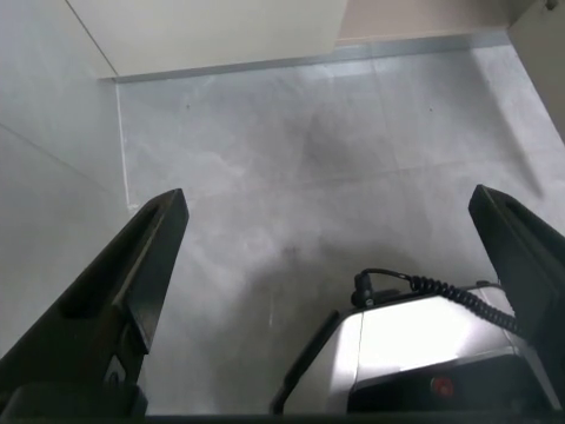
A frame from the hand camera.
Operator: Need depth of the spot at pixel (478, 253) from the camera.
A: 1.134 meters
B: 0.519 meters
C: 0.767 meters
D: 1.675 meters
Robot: C
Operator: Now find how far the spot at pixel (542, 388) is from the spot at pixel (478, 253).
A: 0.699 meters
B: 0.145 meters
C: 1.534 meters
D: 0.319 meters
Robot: D
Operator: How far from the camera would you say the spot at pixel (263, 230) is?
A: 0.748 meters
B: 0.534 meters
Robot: A
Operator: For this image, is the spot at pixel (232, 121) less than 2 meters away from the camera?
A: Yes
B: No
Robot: A
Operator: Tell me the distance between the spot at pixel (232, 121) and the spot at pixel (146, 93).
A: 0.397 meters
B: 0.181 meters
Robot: B
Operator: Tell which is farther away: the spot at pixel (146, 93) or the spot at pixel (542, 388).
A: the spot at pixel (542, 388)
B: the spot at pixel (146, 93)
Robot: B
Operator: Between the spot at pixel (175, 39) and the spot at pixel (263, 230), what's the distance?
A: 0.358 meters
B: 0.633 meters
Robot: A
